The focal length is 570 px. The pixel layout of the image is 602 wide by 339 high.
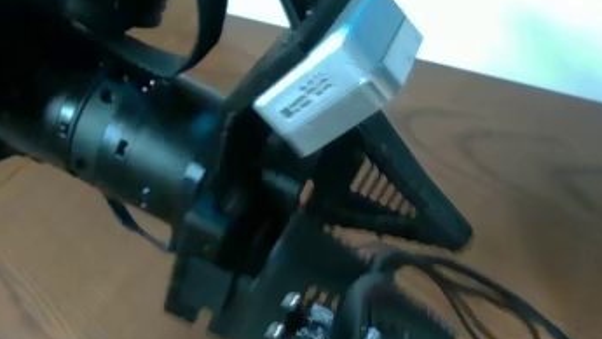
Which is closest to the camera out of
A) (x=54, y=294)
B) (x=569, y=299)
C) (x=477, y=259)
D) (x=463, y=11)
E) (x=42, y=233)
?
(x=569, y=299)

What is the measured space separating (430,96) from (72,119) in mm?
536

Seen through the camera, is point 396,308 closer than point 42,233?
Yes

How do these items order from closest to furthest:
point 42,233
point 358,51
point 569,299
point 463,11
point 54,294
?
point 358,51 < point 569,299 < point 463,11 < point 54,294 < point 42,233

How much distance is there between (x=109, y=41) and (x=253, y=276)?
0.102m

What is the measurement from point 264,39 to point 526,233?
21.64 inches

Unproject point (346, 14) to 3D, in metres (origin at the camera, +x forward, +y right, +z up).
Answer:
(0.162, 0.013, 0.044)

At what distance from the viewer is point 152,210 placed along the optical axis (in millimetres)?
211

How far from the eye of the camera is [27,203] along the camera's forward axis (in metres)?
0.842

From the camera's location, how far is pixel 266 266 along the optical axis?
19.0cm

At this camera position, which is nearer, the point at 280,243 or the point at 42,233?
the point at 280,243

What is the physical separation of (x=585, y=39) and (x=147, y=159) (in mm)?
492

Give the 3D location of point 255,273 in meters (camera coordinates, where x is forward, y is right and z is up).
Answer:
(0.195, -0.015, -0.036)

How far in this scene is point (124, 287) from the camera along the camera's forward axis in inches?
25.71

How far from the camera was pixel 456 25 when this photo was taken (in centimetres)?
65.0

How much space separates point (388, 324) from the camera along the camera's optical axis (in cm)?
19.3

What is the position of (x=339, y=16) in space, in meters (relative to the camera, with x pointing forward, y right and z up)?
(0.167, 0.012, 0.045)

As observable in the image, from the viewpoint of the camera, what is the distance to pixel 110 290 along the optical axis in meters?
0.659

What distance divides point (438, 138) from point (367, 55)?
1.629ft

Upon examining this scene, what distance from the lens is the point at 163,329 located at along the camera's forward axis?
1.946 feet

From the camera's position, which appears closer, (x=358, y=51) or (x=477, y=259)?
(x=358, y=51)

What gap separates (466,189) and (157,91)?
16.74 inches

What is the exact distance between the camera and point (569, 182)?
532 mm
